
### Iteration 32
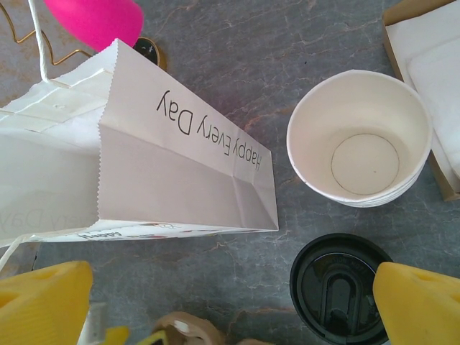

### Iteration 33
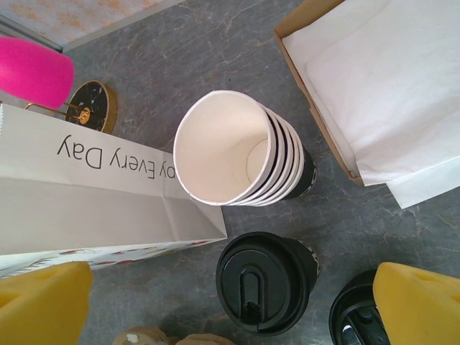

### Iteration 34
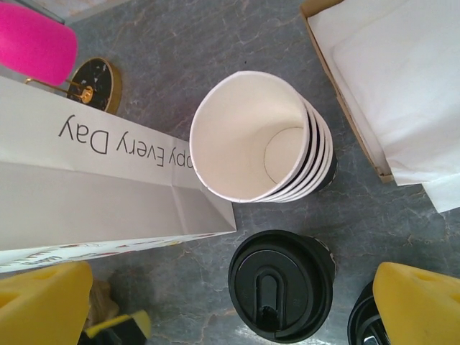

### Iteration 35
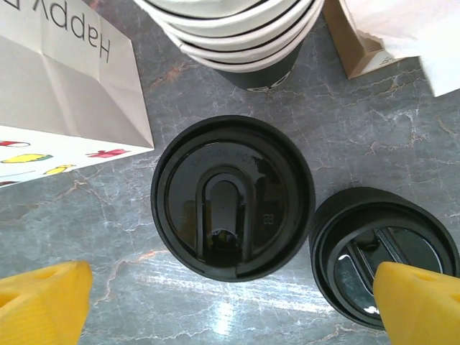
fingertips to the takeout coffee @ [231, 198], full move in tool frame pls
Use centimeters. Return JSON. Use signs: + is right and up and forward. {"right_cm": 0, "up_cm": 0, "forward_cm": 5}
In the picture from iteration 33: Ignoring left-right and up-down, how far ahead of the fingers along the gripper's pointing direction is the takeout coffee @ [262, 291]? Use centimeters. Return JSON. {"estimate_cm": 10}
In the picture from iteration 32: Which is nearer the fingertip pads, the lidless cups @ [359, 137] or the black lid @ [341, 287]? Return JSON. {"estimate": "black lid"}
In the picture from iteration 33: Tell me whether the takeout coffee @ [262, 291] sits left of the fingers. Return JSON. {"estimate": false}
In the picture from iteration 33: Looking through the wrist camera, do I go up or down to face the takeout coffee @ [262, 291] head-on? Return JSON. {"estimate": "down"}
